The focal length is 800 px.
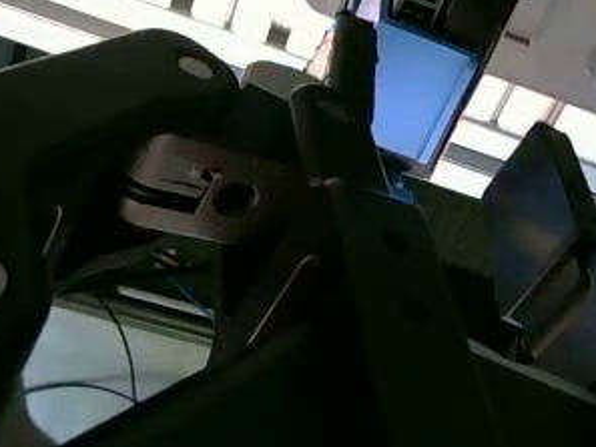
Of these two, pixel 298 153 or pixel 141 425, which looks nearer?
pixel 141 425

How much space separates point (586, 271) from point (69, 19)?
0.26 m

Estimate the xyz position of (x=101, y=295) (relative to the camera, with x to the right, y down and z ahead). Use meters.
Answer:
(-0.302, 0.110, 1.284)

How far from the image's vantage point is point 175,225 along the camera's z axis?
0.358ft

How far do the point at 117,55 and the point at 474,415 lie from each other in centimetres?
6.3

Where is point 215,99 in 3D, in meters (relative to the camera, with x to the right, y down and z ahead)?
(-0.011, -0.017, 0.106)

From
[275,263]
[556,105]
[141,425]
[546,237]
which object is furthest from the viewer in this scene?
[556,105]

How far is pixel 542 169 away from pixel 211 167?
0.206 ft

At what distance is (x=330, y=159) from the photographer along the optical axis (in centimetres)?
10.3

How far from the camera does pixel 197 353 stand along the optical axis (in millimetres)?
1361

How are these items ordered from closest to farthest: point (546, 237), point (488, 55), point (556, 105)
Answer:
1. point (546, 237)
2. point (488, 55)
3. point (556, 105)

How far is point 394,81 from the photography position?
159 millimetres

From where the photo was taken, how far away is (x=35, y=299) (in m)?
0.07

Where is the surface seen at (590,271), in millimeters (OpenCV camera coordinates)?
(44, 7, 115)

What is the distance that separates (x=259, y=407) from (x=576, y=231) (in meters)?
0.07

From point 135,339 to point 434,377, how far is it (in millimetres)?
1301

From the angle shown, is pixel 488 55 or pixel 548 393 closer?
pixel 548 393

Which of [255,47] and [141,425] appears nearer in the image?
[141,425]

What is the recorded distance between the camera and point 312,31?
0.32m

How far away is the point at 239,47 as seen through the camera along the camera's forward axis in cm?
32.2

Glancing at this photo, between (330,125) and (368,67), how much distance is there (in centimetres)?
2.6

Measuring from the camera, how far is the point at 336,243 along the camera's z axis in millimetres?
88

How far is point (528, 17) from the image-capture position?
0.943ft
